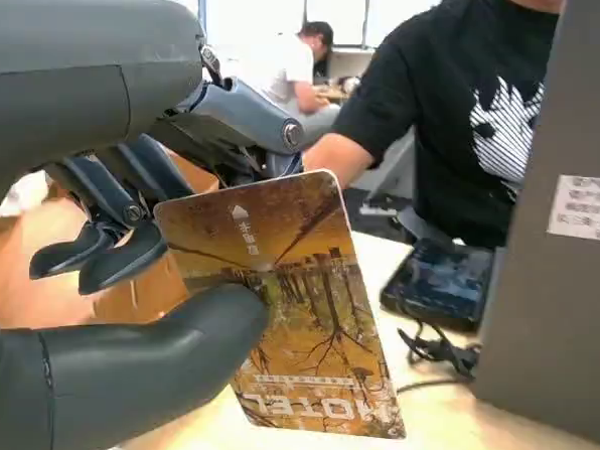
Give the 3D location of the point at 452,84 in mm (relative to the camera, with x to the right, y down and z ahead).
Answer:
(224, -209, 655)

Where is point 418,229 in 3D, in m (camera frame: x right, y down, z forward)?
(0.204, 0.007, 0.770)

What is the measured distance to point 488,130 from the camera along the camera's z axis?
0.654 meters

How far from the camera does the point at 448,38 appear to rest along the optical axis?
26.04 inches

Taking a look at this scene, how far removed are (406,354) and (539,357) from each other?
0.319ft

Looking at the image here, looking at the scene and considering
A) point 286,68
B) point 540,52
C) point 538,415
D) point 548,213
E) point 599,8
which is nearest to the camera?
point 599,8

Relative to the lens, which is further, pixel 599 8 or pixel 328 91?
pixel 328 91

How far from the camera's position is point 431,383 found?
29.5cm

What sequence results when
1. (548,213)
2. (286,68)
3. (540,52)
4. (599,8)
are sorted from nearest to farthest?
(599,8) → (548,213) → (540,52) → (286,68)

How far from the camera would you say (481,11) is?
0.659 metres

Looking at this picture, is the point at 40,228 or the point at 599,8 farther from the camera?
the point at 40,228

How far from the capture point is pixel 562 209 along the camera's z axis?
20.0cm

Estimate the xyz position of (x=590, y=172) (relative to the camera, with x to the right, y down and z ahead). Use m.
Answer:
(0.120, -0.022, 0.188)

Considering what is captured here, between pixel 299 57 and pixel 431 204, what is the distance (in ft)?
4.907

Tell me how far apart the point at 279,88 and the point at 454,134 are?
1494mm

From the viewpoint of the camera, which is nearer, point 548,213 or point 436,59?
point 548,213

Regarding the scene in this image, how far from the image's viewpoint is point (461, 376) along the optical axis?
0.304m

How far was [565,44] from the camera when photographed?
17.0 cm

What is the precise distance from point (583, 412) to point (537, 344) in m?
0.050

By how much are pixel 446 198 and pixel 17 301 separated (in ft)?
2.113

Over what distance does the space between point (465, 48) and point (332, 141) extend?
23.5 centimetres

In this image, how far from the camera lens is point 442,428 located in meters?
0.264

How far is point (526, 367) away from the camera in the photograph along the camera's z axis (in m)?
0.254
